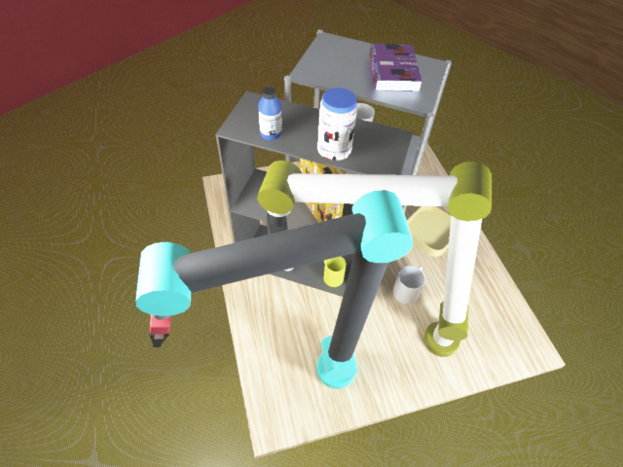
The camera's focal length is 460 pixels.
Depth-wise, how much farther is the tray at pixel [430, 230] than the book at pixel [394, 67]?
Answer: The offset in depth of the tray at pixel [430, 230] relative to the book at pixel [394, 67] is 1.5 feet.
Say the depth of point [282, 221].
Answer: The camera sees point [282, 221] at a depth of 3.7 feet.
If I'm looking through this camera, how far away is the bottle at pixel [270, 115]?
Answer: The estimated depth of the bottle at pixel [270, 115] from the camera is 3.5 feet.
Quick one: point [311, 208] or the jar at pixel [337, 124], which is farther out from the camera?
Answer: From the camera's viewpoint, the farther of the jar at pixel [337, 124] and point [311, 208] is point [311, 208].
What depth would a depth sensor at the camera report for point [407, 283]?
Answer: In camera coordinates, point [407, 283] has a depth of 5.2 feet.
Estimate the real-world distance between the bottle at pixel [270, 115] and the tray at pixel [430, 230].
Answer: As the crow flies, the bottle at pixel [270, 115] to the tray at pixel [430, 230] is 2.9 feet.
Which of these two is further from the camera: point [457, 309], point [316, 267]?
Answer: As for point [457, 309] and point [316, 267], the farther away is point [316, 267].
